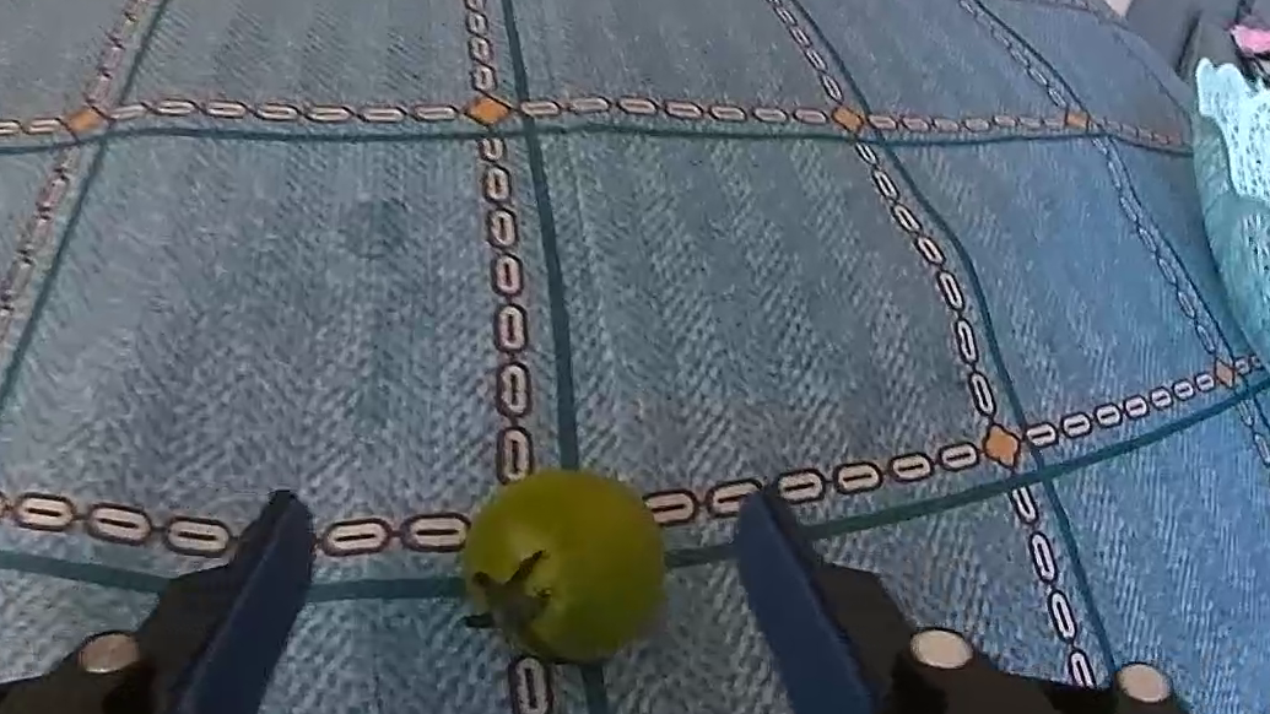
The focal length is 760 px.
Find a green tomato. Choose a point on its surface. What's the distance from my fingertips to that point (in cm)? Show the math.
Where the fingertips would meet: pixel (523, 501), depth ≈ 13.1 cm
Green tomato: pixel (563, 553), depth ≈ 11.4 cm
Forward = object depth − fingertip depth = 11.4 − 13.1 = -1.7 cm
Right of the fingertips ≈ 0.6 cm
Down from the fingertips ≈ 0.4 cm
Distance = √(forward² + right² + down²) = √((-1.7)² + 0.6² + 0.4²) = 1.8 cm
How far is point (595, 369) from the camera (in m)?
0.170
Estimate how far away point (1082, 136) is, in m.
0.254
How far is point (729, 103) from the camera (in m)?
0.238
